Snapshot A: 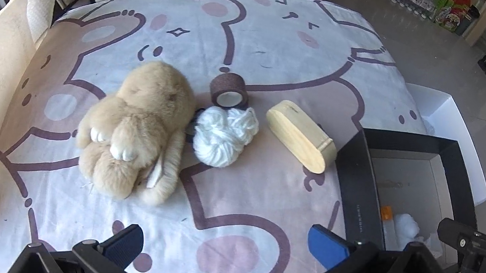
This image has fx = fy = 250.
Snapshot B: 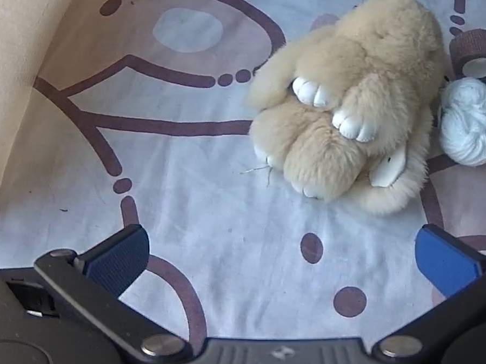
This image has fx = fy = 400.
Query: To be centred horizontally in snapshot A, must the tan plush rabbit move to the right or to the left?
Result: right
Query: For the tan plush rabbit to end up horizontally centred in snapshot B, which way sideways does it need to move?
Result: left
